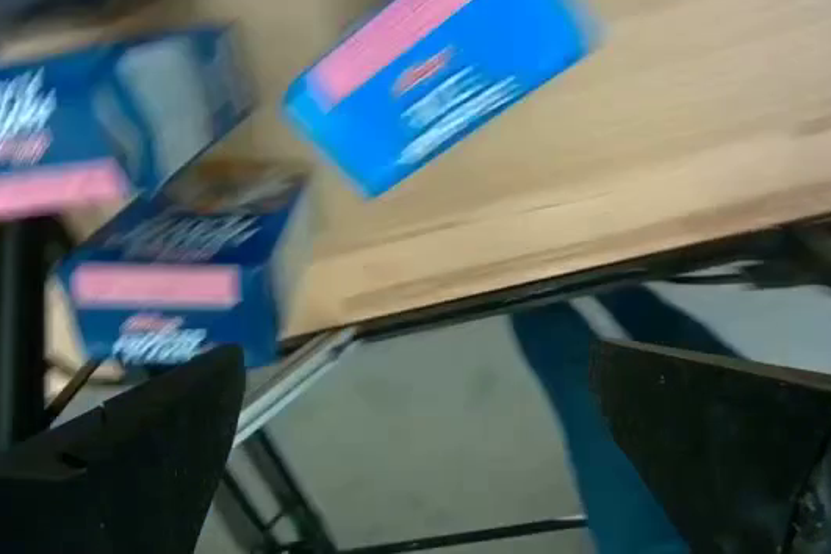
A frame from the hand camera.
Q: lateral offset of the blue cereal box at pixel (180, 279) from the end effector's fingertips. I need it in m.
0.076 to the left
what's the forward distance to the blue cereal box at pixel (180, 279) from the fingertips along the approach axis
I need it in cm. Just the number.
7.0
